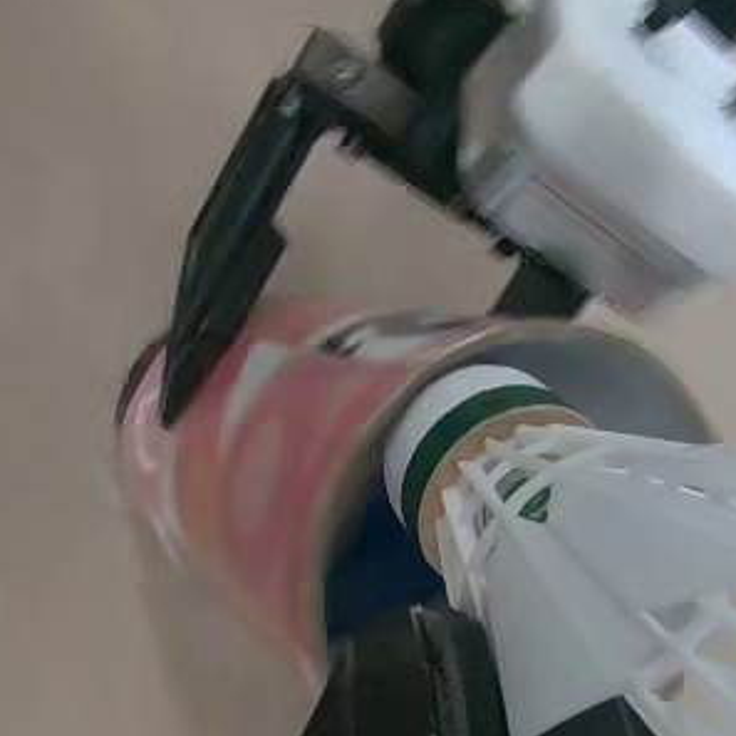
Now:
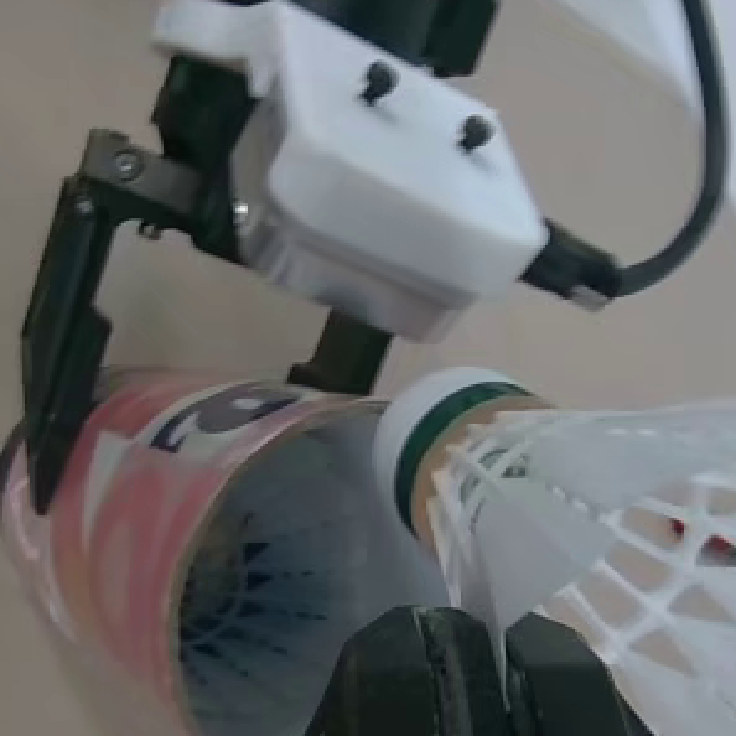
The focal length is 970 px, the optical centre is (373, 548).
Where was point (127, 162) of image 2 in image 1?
[344, 69]
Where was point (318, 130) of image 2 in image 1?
[586, 48]
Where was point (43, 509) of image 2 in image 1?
[172, 420]
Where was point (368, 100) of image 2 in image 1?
[645, 31]
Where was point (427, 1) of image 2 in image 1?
out of view
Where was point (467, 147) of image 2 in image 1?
out of view
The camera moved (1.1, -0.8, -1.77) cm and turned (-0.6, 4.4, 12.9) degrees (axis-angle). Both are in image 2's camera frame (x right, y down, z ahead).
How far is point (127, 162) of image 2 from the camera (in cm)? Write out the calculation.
Match in image 1: (344, 69)
Lens distortion: small
With the camera's turn undone = (344, 69) rotated by (0.6, -4.4, -12.9) degrees = (160, 79)
Parallax in y = 79 - 162 = -83 px
Pixels from centre = 79 - 548 = -469 px
Depth = (focal length · move down - pixels from centre · move ahead) / parallax = (970 · (-0.8) - (-469) · (-1.77)) / (-83) = (-776 - 830.13) / (-83) = -1606.13 / (-83) = 19.4 cm
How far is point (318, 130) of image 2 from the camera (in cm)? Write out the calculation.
Match in image 1: (586, 48)
Lens distortion: small
With the camera's turn undone = (586, 48) rotated by (0.6, -4.4, -12.9) degrees = (394, 13)
Parallax in y = 13 - 130 = -117 px
Pixels from centre = 13 - 548 = -535 px
Depth = (focal length · move down - pixels from centre · move ahead) / parallax = (970 · (-0.8) - (-535) · (-1.77)) / (-117) = (-776 - 946.95) / (-117) = -1722.95 / (-117) = 14.7 cm
